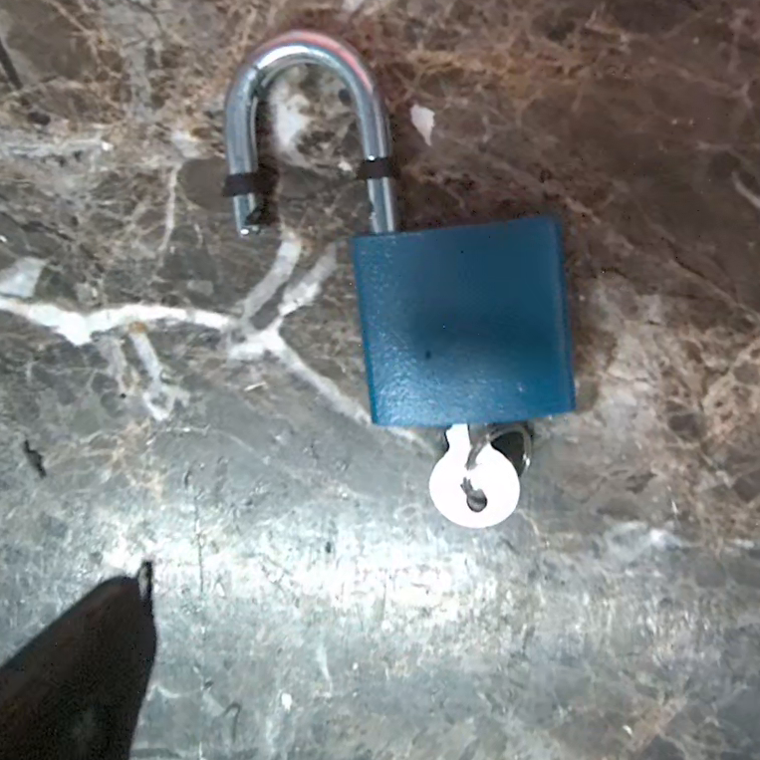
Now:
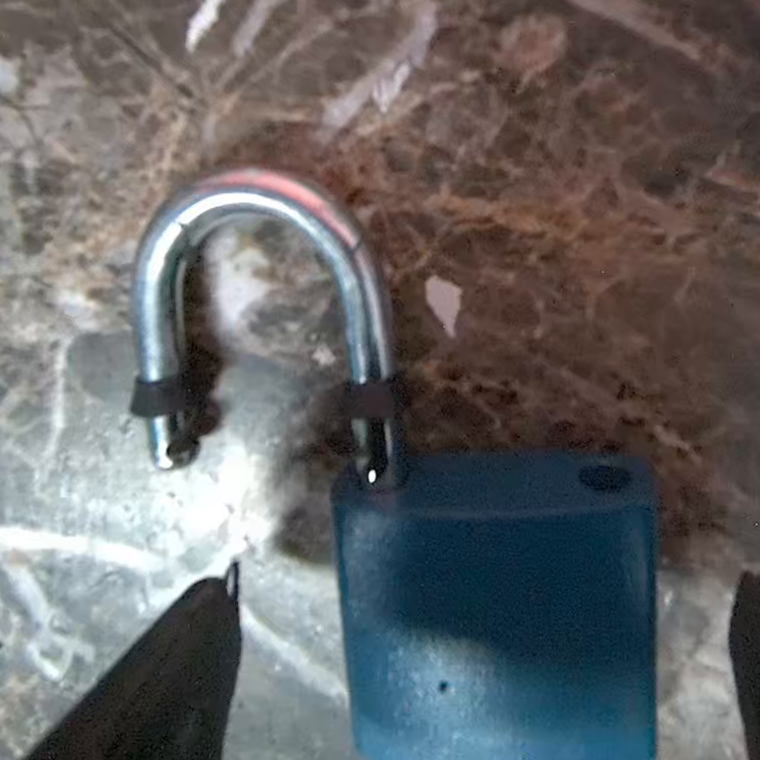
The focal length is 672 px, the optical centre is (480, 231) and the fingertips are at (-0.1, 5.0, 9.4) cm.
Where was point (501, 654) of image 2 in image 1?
[465, 329]
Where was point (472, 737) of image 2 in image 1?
[449, 389]
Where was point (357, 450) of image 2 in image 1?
[369, 211]
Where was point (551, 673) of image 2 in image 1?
[499, 341]
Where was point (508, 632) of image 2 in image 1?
[469, 313]
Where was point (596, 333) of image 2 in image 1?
[523, 136]
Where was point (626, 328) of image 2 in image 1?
[542, 131]
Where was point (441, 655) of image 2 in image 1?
[426, 333]
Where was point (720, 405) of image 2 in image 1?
[608, 181]
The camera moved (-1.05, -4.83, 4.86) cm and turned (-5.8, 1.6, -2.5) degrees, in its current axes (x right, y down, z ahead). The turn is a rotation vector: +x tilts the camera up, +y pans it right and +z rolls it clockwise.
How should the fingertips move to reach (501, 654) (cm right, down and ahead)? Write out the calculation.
In image 1: (465, 329)
Lens distortion: small
Without the rotation = (465, 329) rotated by (5.8, -1.6, 2.5) degrees = (444, 259)
Parallax in y = 259 - 654 = -395 px
Pixels from centre = 259 - 231 = 28 px
Depth = (focal length · move down - pixels from centre · move ahead) / parallax = (672 · (-4.83) - 28 · 4.86) / (-395) = (-3245.76 - 136.08) / (-395) = -3381.84 / (-395) = 8.6 cm
Right of the camera ≈ 0.3 cm
Down from the camera ≈ 5.0 cm
Offset = (right, down, depth) - fingertips = (0.3, 5.0, 8.6) - (-0.1, 5.0, 9.4) = (0.4, 0.0, -0.8) cm
Between the fingers? yes
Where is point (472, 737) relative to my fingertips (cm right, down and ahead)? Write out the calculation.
In image 1: (449, 389)
Lens distortion: small
Without the rotation = (449, 389) rotated by (5.8, -1.6, 2.5) degrees = (426, 317)
Parallax in y = 317 - 737 = -420 px
Pixels from centre = 317 - 231 = 86 px
Depth = (focal length · move down - pixels from centre · move ahead) / parallax = (672 · (-4.83) - 86 · 4.86) / (-420) = (-3245.76 - 417.96) / (-420) = -3663.72 / (-420) = 8.7 cm
Right of the camera ≈ -0.1 cm
Down from the camera ≈ 6.2 cm
Offset = (right, down, depth) - fingertips = (-0.1, 6.2, 8.7) - (-0.1, 5.0, 9.4) = (0.0, 1.2, -0.7) cm
Between the fingers? yes
